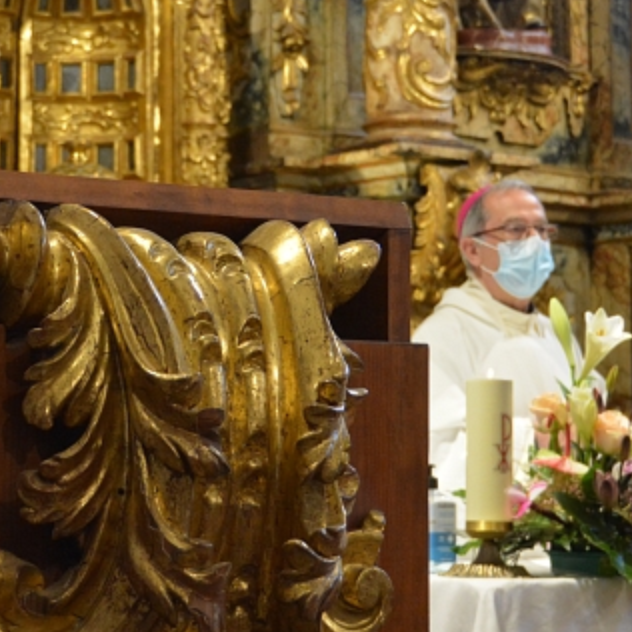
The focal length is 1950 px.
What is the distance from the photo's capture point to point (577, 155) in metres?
8.63

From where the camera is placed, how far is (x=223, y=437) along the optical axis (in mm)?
1347

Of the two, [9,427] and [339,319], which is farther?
[339,319]

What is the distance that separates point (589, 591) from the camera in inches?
141

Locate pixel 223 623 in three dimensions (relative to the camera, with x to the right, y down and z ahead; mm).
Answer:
(-63, 206, 1321)

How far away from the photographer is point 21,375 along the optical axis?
1.35 meters

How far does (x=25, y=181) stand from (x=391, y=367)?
35cm

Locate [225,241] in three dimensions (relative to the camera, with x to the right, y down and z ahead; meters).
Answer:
(-0.07, -0.06, 1.43)

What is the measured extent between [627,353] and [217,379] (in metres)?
7.14

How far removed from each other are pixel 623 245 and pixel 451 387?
329 centimetres

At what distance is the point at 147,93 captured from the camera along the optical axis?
298 inches

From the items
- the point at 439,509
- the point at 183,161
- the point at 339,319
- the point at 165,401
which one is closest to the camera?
the point at 165,401

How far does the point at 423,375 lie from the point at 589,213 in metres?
7.00

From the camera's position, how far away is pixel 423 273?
7109mm

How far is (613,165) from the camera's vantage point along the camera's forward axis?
8.61 m

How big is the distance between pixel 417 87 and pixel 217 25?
826 millimetres

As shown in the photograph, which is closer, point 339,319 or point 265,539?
point 265,539

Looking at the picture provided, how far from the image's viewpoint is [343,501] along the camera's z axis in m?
1.40

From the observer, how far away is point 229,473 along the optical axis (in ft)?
4.35

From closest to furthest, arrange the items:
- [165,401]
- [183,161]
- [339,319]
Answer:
[165,401] < [339,319] < [183,161]

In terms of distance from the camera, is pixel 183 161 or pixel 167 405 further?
pixel 183 161

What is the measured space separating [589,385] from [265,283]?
2.55 m

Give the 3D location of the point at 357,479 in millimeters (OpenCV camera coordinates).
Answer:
(29, 117, 1410)
